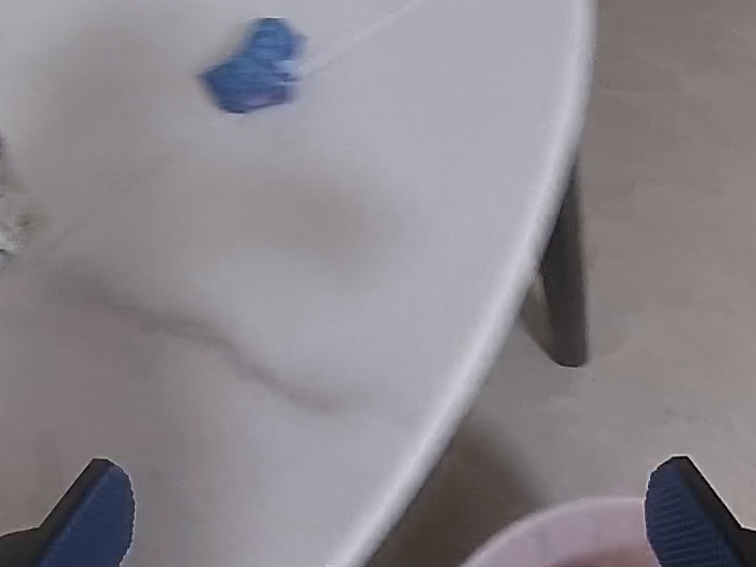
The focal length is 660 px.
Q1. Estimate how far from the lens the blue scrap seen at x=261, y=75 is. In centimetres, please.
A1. 29.2 centimetres

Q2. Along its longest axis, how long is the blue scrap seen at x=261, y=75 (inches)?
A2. 2.0 inches

